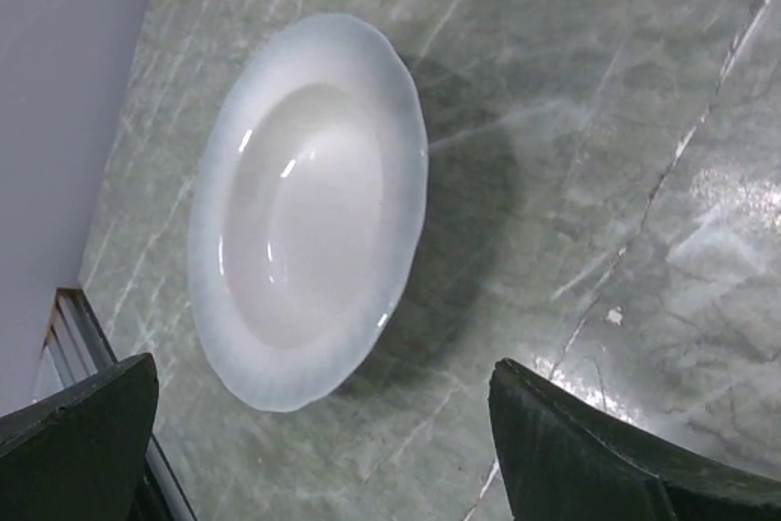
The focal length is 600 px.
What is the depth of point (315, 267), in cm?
30.0
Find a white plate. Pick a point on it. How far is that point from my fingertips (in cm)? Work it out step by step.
Where the fingertips would meet: pixel (318, 372), depth ~ 14.9 cm
White plate: pixel (309, 199), depth ~ 30.8 cm
Forward = object depth - fingertip depth = 30.8 - 14.9 = 15.9 cm
Right of the fingertips ~ -1.0 cm
Down from the fingertips ~ -7.0 cm
Straight-line distance = sqrt(forward**2 + right**2 + down**2) = sqrt(15.9**2 + (-1.0)**2 + (-7.0)**2) = 17.4 cm
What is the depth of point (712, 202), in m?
0.173
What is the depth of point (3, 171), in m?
0.570
